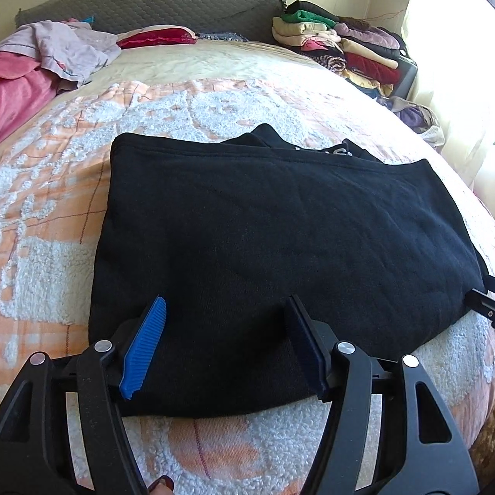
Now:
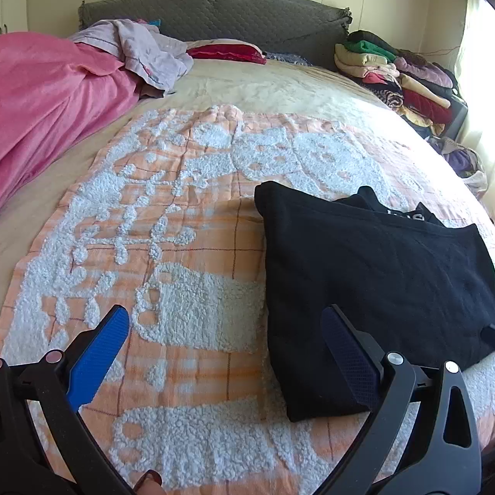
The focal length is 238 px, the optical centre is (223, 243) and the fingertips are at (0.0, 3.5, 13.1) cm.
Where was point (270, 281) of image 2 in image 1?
[100, 240]
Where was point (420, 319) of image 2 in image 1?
[338, 275]
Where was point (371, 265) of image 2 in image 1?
[246, 203]
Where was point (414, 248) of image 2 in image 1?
[331, 183]
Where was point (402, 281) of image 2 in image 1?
[303, 224]
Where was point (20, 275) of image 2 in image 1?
out of view
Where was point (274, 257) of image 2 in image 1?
[108, 210]
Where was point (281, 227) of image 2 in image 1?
[123, 176]
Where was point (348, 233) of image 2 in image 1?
[218, 170]
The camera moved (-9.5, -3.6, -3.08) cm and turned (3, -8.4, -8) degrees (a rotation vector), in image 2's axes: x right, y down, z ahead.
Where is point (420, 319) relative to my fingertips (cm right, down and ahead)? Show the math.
Same point in image 1: (338, 275)
Lens distortion: too large to triangulate
Depth ≈ 16.1 cm
Right of the camera ≈ 19.1 cm
Down from the camera ≈ 7.4 cm
Offset = (right, down, depth) − fingertips = (19.1, 7.4, 16.1) − (0.0, 3.5, 13.1) = (19.1, 3.9, 3.0) cm
Between the fingers? no
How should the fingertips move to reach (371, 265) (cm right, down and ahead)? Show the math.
Same point in image 1: (246, 203)
Lens distortion: too large to triangulate
Depth ≈ 19.1 cm
Right of the camera ≈ 13.9 cm
Down from the camera ≈ 2.1 cm
Offset = (right, down, depth) − fingertips = (13.9, 2.1, 19.1) − (0.0, 3.5, 13.1) = (13.9, -1.4, 6.0) cm
Between the fingers? no
